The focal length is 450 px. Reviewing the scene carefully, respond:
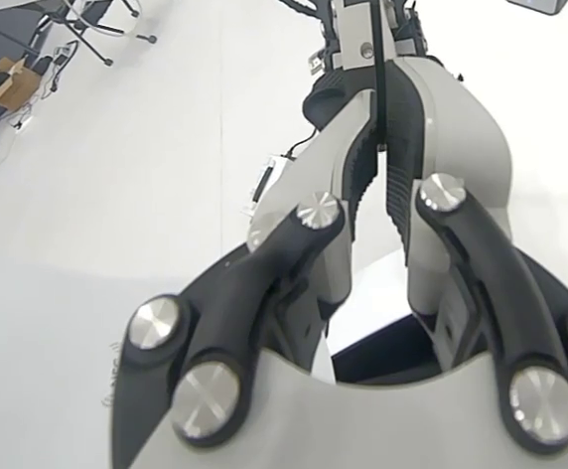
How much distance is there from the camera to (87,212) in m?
2.815

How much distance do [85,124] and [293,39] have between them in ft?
6.385

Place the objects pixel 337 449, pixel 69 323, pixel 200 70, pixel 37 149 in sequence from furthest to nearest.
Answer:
pixel 37 149, pixel 200 70, pixel 69 323, pixel 337 449

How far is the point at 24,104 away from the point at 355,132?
530.2 cm

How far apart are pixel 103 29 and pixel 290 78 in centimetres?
236.1

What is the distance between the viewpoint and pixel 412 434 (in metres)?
0.067

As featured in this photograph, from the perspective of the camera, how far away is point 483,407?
0.219 feet

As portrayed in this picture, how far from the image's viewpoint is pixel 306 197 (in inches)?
3.79

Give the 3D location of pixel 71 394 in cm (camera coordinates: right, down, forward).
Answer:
(-12.0, 8.4, 34.4)

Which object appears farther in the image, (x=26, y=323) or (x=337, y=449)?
(x=26, y=323)

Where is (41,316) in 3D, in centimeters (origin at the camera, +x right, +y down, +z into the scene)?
(-14.6, 4.0, 34.9)

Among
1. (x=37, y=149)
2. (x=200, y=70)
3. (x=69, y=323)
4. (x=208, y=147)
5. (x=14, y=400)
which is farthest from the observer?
(x=37, y=149)

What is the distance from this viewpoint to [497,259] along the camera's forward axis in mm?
76

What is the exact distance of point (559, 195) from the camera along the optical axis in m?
0.443

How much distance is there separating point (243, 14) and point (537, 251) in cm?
243.6

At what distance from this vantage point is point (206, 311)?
8.4cm

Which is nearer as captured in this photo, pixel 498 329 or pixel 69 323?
pixel 498 329

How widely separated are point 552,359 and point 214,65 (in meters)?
2.626

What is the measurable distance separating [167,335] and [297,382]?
0.071ft

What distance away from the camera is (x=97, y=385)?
357 millimetres

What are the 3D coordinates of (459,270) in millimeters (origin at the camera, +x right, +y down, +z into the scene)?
(32, 6, 82)

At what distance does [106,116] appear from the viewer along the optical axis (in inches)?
126.33

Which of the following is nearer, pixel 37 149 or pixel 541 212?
pixel 541 212
